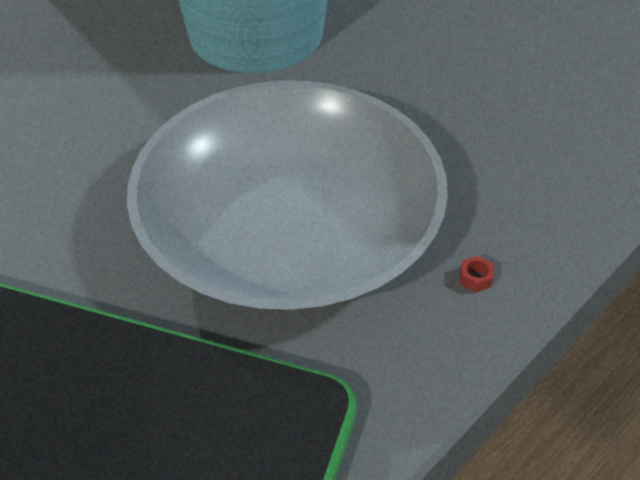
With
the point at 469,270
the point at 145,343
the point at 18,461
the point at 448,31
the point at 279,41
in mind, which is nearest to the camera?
the point at 18,461

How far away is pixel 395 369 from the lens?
0.254 meters

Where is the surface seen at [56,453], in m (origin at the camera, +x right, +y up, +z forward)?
(-0.068, -0.055, 0.227)

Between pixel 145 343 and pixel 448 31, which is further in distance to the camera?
pixel 448 31

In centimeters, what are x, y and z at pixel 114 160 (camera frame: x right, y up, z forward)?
(-7.3, 2.8, 31.1)

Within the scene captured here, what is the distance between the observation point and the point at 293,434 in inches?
9.09

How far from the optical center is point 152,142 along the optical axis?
29.0cm

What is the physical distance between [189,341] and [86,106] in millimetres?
123

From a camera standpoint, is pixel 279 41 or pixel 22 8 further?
pixel 22 8

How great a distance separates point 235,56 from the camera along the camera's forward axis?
1.105 feet

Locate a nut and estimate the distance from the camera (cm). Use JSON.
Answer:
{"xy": [479, 267], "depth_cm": 27.6}

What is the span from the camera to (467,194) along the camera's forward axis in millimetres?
300

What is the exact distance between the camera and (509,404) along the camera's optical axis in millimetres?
267

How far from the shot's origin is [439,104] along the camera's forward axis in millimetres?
331

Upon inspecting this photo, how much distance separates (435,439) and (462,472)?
87.1 cm

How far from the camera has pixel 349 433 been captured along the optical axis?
0.772ft

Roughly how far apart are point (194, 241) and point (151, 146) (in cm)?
3.6
